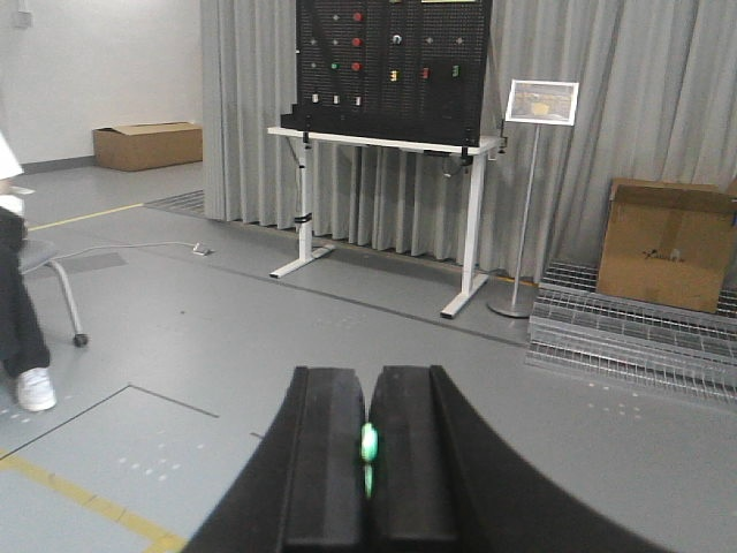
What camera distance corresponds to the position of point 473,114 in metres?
2.488

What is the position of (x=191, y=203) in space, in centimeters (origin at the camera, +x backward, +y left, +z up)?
(-462.6, 142.8, 44.7)

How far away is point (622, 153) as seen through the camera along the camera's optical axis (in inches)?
115.20

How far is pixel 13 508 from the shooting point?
1.502 m

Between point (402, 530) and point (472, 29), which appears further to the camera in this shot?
point (472, 29)

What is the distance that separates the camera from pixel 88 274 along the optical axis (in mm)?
3092

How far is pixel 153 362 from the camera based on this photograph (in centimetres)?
224.6

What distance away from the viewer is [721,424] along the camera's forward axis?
6.581ft

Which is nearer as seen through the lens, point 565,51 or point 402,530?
point 402,530

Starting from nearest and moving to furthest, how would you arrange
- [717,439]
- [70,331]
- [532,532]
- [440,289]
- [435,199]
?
[532,532]
[717,439]
[70,331]
[440,289]
[435,199]

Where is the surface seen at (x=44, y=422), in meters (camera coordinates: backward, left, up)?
(-1.863, 1.049, -0.532)

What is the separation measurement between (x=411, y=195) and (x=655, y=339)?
1569 mm

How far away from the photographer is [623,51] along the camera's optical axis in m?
2.781

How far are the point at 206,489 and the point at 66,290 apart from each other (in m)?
1.157

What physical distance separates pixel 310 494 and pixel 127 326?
2.674 meters

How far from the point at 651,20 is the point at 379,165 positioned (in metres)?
1.564

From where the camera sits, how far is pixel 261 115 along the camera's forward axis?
381.0 cm

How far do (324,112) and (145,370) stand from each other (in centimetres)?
144.7

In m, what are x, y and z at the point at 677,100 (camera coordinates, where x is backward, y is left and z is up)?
(-2.749, -1.481, 0.755)

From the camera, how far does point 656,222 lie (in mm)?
2381

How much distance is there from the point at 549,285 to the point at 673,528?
1280 millimetres

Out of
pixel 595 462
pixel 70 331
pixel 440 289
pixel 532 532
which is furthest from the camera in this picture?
pixel 440 289

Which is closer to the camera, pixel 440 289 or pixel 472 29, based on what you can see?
pixel 472 29
